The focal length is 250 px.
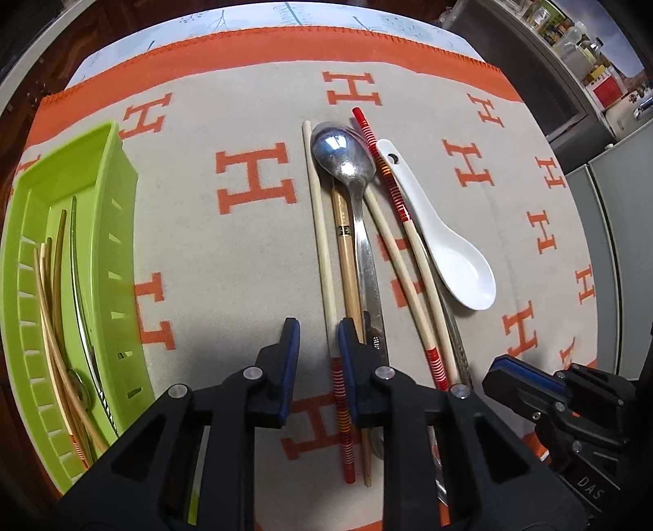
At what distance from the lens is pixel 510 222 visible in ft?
0.568

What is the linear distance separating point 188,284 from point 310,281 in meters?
0.068

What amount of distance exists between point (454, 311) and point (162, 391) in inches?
7.36

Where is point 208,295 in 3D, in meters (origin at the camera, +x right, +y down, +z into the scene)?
(-0.060, 0.021, 0.126)

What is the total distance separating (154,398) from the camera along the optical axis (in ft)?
0.346

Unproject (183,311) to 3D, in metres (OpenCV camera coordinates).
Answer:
(-0.075, 0.030, 0.121)

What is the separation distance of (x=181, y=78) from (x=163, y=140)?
0.247 feet

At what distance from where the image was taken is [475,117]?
19.8 centimetres

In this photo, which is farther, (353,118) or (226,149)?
(353,118)

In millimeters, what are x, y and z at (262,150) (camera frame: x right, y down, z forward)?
(-37, -68, 149)

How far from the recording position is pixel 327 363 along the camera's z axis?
12.8 centimetres

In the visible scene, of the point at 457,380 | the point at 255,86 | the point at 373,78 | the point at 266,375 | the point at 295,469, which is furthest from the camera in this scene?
the point at 373,78

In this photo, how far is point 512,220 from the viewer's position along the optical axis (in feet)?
0.571

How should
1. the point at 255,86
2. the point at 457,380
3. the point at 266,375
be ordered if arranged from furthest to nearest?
1. the point at 255,86
2. the point at 457,380
3. the point at 266,375

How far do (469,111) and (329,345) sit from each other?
0.262 metres

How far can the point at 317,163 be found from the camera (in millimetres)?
151

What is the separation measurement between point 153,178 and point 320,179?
0.112 m

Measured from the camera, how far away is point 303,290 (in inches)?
5.31

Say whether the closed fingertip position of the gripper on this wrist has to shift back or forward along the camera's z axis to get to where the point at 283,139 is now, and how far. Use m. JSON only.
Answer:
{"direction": "forward", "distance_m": 0.022}

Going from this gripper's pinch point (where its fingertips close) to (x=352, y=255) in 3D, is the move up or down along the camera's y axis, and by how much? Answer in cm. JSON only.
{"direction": "up", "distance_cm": 3.6}

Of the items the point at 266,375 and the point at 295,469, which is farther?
the point at 295,469

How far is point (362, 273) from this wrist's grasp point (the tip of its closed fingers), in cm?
3.5

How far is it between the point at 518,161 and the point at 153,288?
0.347m

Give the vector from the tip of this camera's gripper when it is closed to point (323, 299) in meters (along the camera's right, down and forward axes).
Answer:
(0.002, -0.012, 0.004)

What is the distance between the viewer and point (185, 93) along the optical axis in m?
0.151

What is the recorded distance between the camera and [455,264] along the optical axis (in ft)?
0.472
